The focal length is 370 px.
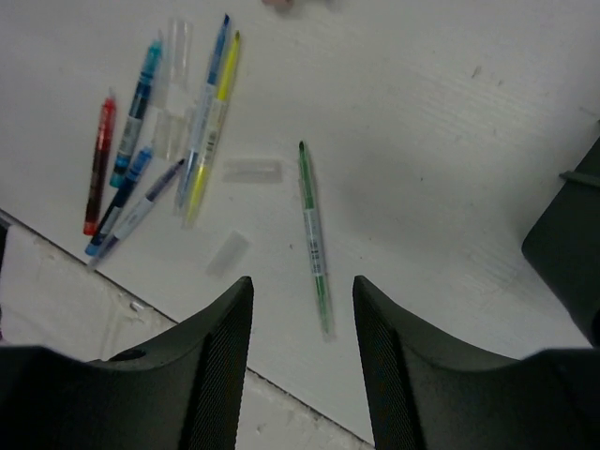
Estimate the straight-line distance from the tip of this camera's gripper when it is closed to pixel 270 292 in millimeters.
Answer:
140

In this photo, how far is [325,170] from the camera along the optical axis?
24.9cm

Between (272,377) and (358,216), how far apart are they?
0.153 m

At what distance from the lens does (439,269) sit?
0.801 feet

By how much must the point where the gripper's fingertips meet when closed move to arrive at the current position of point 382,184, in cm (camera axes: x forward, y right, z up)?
(9.2, 5.0, 4.8)

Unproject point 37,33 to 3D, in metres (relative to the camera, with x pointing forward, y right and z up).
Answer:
(0.286, -0.212, 0.155)

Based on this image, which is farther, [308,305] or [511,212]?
[308,305]

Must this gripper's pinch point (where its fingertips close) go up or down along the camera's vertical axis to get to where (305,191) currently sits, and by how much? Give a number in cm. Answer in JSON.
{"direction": "up", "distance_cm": 4.5}

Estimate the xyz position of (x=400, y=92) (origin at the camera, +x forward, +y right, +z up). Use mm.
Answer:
(225, 57, 85)

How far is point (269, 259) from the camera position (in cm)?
27.7

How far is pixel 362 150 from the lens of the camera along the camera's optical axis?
239 mm

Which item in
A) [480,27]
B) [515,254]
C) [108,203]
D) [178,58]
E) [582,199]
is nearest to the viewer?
[582,199]

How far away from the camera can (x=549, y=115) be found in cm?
20.6

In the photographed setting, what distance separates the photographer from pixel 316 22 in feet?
0.749

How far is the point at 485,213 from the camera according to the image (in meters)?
0.228

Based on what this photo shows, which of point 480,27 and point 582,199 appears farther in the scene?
point 480,27

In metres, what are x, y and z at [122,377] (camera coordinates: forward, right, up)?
(0.045, -0.023, -0.018)

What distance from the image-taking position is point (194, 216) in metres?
0.285

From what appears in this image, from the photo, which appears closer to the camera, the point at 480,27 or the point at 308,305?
the point at 480,27

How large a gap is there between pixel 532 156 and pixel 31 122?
0.380 meters

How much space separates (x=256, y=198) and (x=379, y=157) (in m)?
0.092

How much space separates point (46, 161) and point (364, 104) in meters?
0.274

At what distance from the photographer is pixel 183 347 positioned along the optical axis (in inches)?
3.08

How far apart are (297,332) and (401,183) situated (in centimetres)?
13.7

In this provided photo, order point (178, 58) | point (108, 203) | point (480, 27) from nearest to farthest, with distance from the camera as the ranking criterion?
point (480, 27) → point (178, 58) → point (108, 203)

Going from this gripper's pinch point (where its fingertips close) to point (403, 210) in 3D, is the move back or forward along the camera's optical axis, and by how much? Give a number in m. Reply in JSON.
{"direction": "forward", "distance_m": 0.092}

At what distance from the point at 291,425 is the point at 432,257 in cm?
18.2
